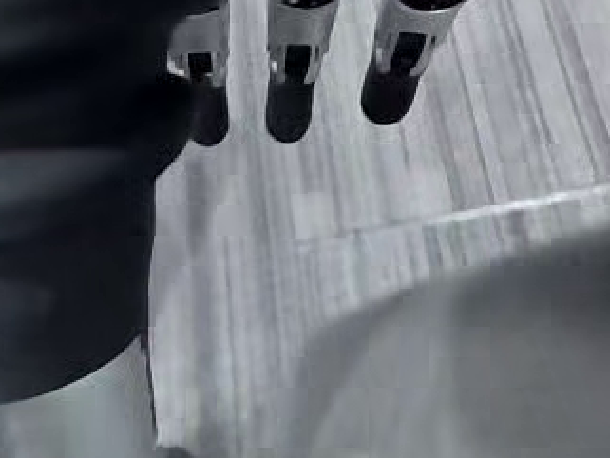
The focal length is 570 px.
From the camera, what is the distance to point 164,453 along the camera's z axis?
0.525m

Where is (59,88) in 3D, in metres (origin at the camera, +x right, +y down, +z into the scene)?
(-0.019, -0.011, 0.043)

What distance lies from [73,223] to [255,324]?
508 mm

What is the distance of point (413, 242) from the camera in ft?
1.764

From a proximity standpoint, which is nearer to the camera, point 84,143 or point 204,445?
point 84,143

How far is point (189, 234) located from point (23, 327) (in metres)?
0.560

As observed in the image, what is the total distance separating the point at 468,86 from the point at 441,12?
47.6 cm

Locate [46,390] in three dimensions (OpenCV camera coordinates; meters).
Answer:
(-0.027, 0.017, 0.057)

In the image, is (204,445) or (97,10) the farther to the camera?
(204,445)

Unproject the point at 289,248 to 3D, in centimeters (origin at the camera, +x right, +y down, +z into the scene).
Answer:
(-1.6, 1.8, 56.7)

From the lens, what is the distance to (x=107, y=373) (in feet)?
0.210

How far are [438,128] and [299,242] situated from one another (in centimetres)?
17.1

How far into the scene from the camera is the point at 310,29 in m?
0.146

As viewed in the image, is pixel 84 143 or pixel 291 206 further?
pixel 291 206

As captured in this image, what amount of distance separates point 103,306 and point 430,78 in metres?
0.584

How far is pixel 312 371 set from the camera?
51.6 centimetres

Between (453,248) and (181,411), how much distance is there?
0.295 metres

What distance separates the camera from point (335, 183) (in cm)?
58.0

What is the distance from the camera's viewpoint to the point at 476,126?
56.7 centimetres

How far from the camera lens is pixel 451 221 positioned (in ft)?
1.765

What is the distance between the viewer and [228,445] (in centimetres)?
51.2
